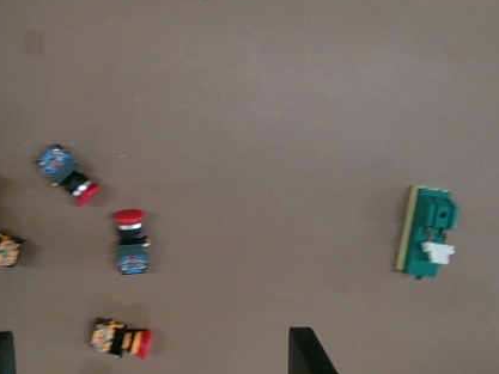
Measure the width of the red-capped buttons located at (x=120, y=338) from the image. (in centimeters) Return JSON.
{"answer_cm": 4.1}
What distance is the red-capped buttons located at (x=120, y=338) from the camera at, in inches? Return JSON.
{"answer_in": 23.4}
